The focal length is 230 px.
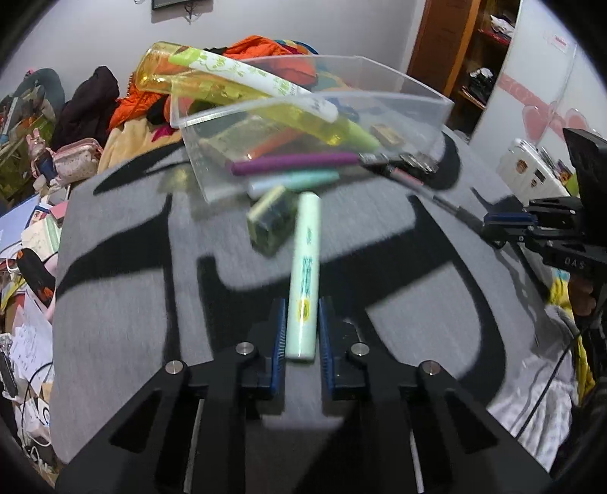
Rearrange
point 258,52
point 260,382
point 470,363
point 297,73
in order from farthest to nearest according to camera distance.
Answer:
point 258,52 → point 297,73 → point 470,363 → point 260,382

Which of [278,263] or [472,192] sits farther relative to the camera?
[472,192]

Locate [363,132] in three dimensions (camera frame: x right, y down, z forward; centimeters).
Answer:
(5.0, -9.4, 17.5)

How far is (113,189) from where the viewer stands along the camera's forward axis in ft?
0.55

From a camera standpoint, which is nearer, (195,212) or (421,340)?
(421,340)

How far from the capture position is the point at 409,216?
176 millimetres

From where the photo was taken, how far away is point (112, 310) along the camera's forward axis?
0.11m

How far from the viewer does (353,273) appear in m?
0.14

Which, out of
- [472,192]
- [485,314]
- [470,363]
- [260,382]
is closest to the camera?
[260,382]

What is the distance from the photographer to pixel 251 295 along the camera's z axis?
13.0 cm

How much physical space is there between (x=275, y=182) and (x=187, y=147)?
63mm

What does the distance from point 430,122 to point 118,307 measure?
0.31 m

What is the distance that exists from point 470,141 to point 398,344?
5.024ft

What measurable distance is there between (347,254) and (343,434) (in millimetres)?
110

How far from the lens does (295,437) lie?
86mm

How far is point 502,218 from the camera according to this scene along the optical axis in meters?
0.16

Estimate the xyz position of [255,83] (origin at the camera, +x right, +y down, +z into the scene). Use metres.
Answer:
(-0.034, -0.113, 0.133)

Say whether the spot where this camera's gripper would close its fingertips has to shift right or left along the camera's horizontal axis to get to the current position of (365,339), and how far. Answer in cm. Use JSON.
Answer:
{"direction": "right", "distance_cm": 3.4}

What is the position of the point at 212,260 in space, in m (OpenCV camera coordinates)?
(-0.058, 0.010, 0.139)

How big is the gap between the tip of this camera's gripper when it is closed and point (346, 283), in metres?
0.03

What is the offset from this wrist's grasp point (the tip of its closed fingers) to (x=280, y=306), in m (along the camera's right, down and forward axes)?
(-0.011, -0.006, -0.022)

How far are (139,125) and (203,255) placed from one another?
2.071 feet

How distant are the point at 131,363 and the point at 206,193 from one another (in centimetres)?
12.5

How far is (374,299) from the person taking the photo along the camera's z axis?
0.442ft

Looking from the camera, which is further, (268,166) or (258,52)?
(258,52)

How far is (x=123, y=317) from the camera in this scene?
10.7cm

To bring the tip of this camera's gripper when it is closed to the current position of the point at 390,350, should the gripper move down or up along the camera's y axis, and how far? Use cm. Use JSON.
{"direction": "down", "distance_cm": 2.4}
